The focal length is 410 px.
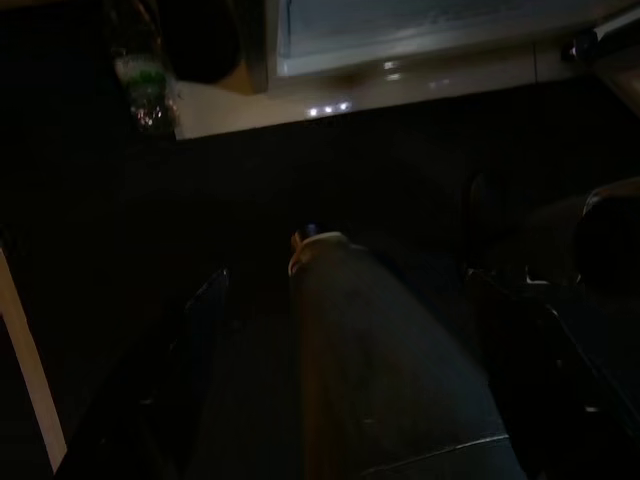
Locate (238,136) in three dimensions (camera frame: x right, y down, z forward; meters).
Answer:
(-0.125, -0.152, 0.612)

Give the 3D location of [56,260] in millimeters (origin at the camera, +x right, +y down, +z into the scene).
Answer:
(-391, 34, 597)

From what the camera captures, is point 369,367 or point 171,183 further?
point 171,183

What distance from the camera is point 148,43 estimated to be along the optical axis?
1.711 feet

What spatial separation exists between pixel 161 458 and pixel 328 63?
0.533 metres

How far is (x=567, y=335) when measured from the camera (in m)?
0.076

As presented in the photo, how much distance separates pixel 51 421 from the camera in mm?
606

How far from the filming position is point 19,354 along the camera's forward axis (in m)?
0.600

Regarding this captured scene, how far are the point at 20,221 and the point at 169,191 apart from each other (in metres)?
0.212

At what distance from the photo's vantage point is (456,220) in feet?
2.170

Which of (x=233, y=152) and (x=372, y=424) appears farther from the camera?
(x=233, y=152)

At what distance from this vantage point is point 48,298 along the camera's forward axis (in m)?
0.605

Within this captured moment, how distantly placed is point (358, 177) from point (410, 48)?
0.647ft

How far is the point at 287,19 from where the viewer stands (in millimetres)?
411

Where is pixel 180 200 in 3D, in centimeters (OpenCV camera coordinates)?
(-21.2, -5.6, 61.0)

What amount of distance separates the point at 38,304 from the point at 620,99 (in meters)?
0.962

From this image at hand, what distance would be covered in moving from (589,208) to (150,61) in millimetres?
532

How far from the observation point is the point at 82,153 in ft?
1.883

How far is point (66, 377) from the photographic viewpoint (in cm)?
61.7

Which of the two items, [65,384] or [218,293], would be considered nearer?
[218,293]
